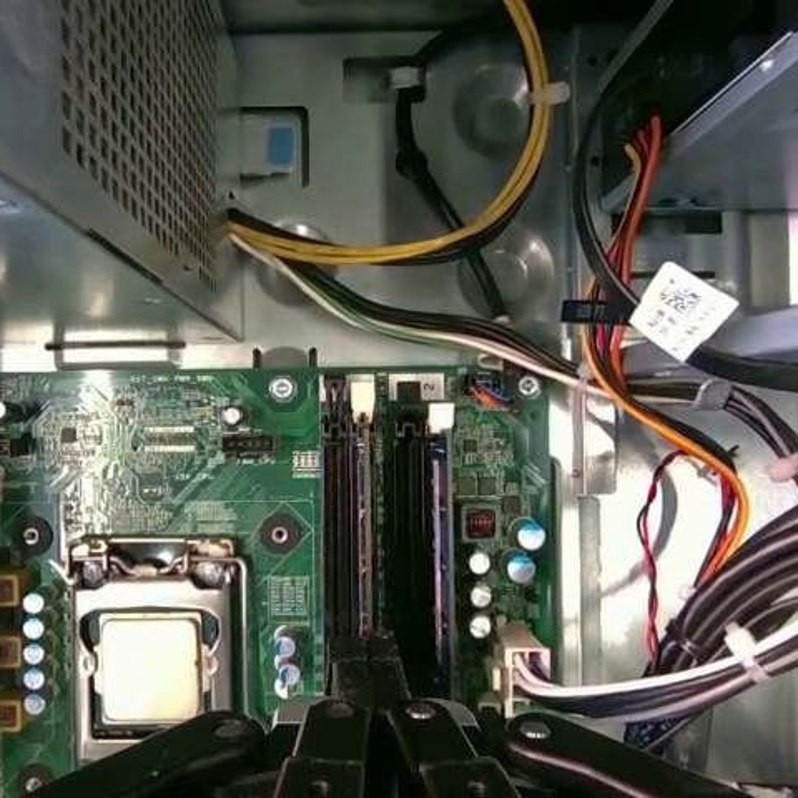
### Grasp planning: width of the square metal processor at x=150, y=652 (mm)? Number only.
30

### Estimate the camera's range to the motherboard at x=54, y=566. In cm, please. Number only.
19.6

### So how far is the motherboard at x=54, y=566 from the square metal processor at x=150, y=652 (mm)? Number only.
39

